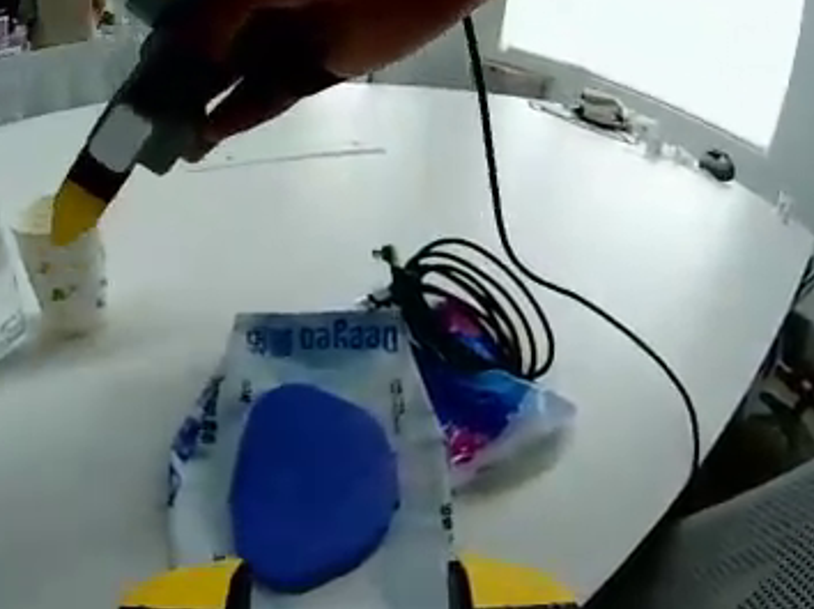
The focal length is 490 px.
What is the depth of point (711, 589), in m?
0.161
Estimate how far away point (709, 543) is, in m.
0.183
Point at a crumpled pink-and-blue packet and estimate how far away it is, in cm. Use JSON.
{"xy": [502, 414], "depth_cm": 23.5}
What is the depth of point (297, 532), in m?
0.191
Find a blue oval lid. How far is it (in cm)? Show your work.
Location: (316, 486)
Endpoints: (233, 487), (398, 487)
Apparent size = 398 - 233 = 165 px
Actual size ~ 7.5 cm
Depth = focal length * actual size / apparent size = 490 * 7.5 / 165 = 22.3 cm
